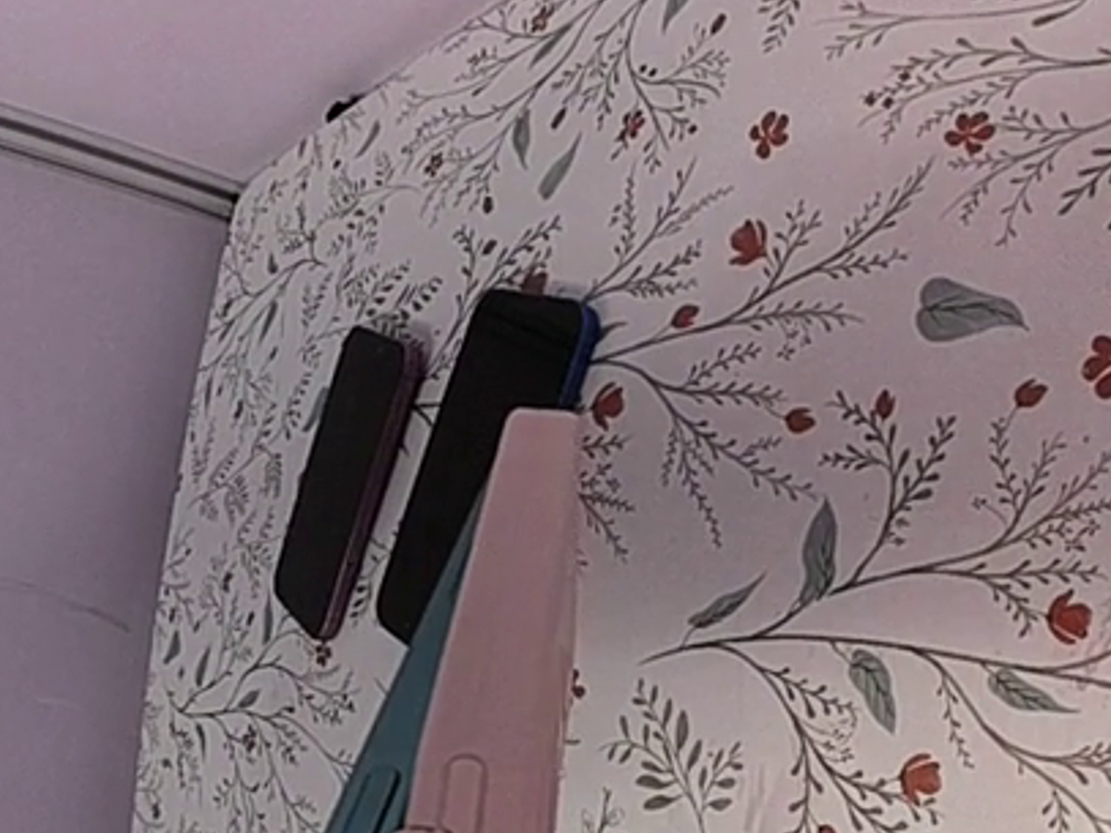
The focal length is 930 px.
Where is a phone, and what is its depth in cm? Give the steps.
Location: (372, 383)
Opposite edges: (298, 621), (388, 337)
Apparent size = sqrt((388 - 298)^2 + (621 - 337)^2) = 298 px
True size ≈ 14.5 cm
Depth = focal length * true size / apparent size = 930 * 14.5 / 298 = 45.3 cm
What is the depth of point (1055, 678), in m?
0.183
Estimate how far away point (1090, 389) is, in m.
0.185
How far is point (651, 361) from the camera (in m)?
0.303
